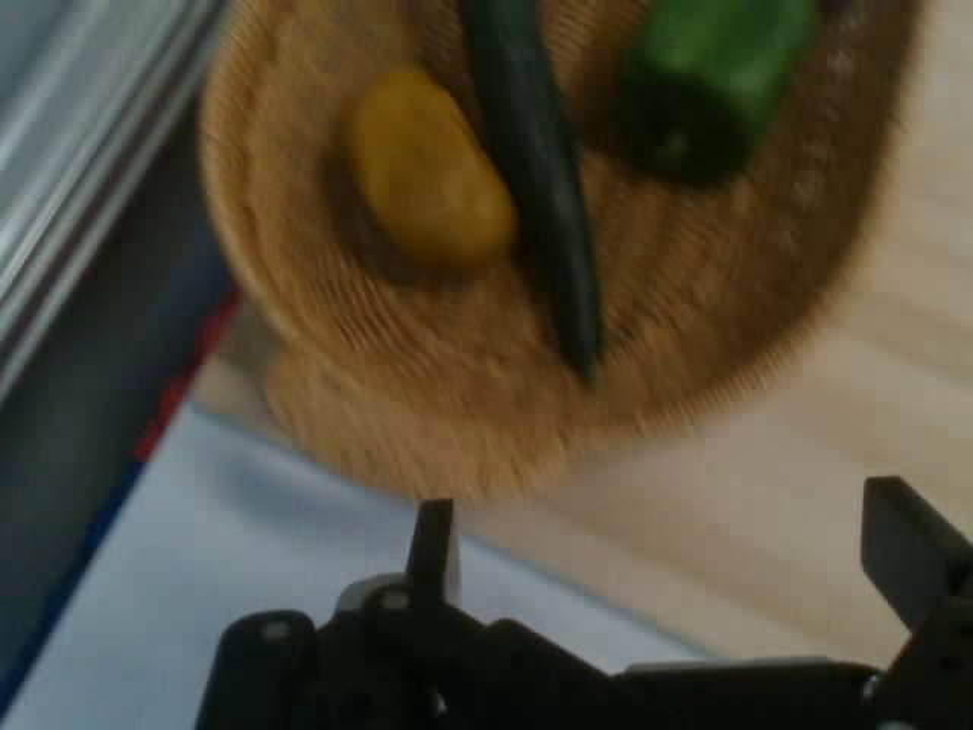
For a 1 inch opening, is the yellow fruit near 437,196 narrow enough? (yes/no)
No.
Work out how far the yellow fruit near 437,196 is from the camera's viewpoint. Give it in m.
About 0.368 metres.
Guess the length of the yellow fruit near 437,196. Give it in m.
About 0.089 metres.
